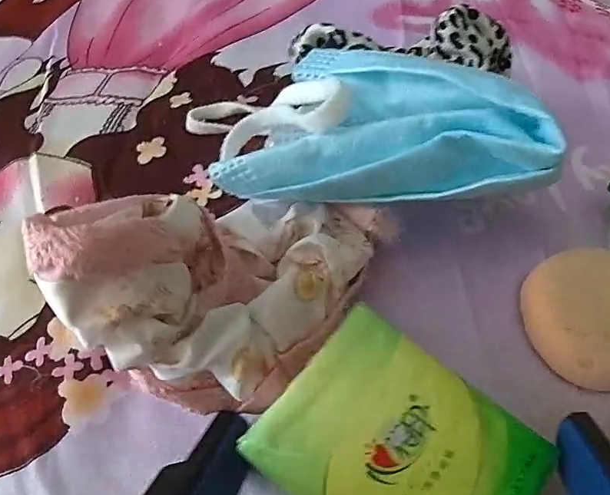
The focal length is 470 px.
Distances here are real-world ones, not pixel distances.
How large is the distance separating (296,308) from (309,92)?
5.6 cm

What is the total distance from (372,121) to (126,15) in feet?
0.68

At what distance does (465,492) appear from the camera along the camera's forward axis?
88 mm

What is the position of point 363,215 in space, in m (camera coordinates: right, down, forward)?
(0.016, -0.009, 0.129)

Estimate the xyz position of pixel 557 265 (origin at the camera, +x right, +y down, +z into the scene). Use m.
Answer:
(0.078, 0.004, 0.132)

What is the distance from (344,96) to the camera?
0.375 feet

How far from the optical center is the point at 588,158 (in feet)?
0.59

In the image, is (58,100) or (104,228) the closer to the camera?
(104,228)

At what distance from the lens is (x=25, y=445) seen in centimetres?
11.7

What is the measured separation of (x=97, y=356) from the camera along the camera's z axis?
13.4 cm

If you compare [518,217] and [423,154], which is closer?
[423,154]

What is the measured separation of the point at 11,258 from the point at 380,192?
5.32 inches

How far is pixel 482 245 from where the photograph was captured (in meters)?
0.15

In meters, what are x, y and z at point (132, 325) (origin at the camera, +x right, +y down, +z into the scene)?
(-0.035, 0.014, 0.089)

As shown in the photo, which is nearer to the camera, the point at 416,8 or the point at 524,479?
the point at 524,479

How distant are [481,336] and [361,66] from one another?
8.6cm

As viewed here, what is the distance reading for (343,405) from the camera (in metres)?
0.10

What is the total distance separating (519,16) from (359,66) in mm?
196

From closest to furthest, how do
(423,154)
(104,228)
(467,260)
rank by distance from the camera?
(104,228) → (423,154) → (467,260)

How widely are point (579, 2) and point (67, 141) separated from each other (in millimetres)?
343

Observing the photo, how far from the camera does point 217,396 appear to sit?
0.351 feet

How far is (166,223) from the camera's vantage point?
0.11 meters

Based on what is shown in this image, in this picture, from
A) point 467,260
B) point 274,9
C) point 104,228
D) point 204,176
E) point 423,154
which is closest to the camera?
point 104,228
